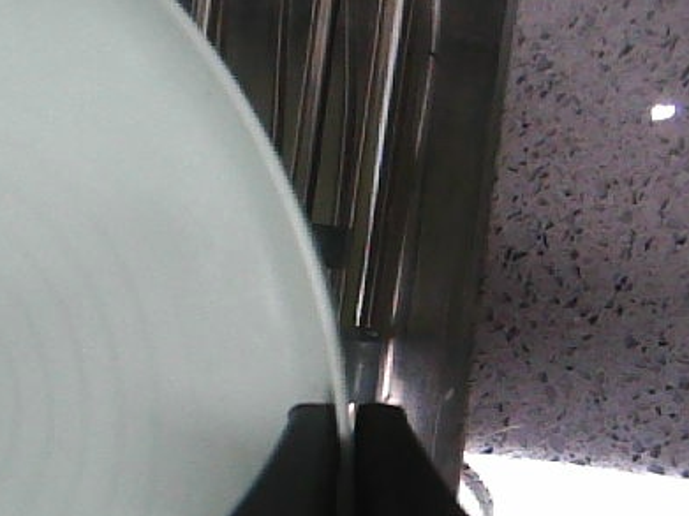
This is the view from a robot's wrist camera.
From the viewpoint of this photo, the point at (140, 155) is 14.3 centimeters away.
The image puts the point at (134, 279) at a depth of 14.5 centimeters.
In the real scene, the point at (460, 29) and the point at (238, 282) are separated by 9.5 centimeters, point to point.
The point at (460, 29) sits 20.2 centimeters from the camera.
